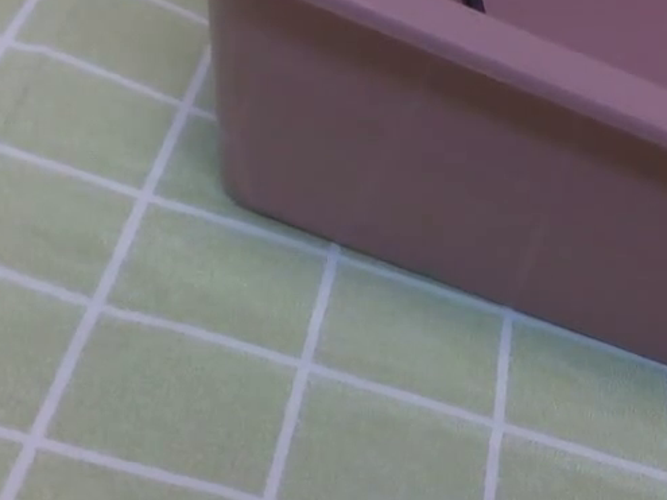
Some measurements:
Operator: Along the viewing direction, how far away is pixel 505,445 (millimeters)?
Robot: 279
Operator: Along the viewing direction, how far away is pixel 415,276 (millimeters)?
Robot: 311
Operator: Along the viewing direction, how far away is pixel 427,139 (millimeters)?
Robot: 265
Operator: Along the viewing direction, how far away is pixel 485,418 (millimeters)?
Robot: 283
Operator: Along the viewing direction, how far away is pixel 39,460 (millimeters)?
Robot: 244
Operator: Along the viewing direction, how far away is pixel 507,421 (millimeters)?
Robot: 284
